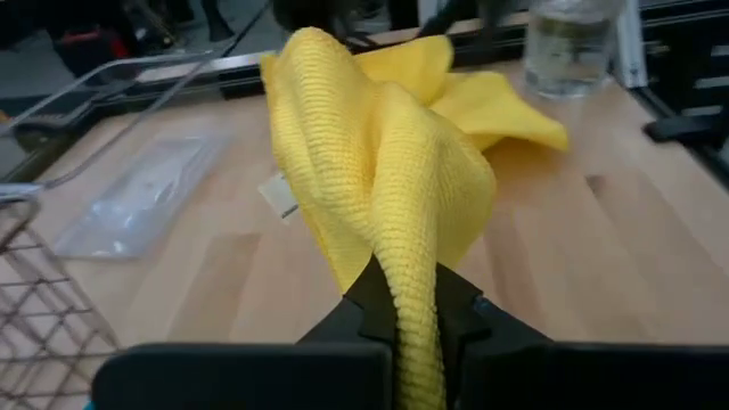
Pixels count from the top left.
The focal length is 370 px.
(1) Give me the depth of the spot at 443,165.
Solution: 11.3 cm
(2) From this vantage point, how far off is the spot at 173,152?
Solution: 48.0 cm
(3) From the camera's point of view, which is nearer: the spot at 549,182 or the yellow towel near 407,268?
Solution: the yellow towel near 407,268
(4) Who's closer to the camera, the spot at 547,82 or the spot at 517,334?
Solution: the spot at 517,334
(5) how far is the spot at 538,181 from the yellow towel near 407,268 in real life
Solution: 28.7 cm
